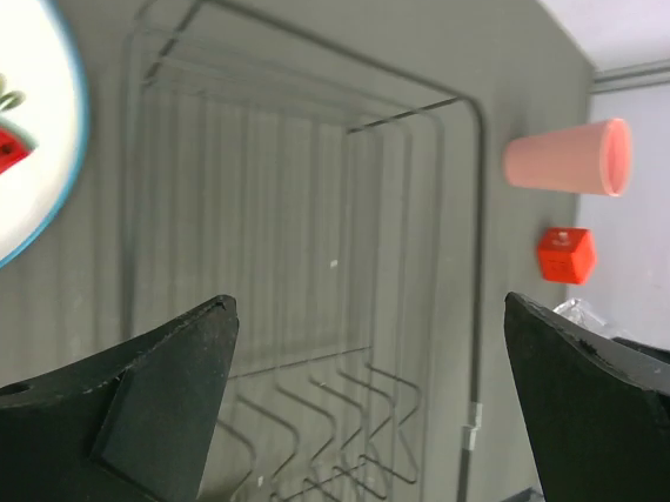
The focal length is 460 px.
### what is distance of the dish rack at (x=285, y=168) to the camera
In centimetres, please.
Looks like 36.1 cm.

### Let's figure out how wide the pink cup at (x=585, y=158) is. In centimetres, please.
roughly 7.1 cm

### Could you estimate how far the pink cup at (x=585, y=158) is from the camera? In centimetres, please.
That's 50.2 cm.

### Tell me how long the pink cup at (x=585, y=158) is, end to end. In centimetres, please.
About 14.5 cm, I think.

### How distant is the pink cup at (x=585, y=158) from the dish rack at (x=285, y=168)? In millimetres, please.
Roughly 339 mm.

